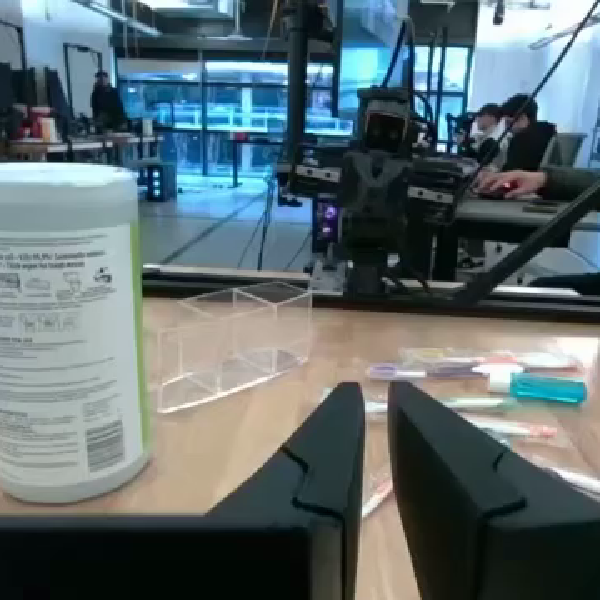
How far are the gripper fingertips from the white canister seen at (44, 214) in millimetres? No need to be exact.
260mm
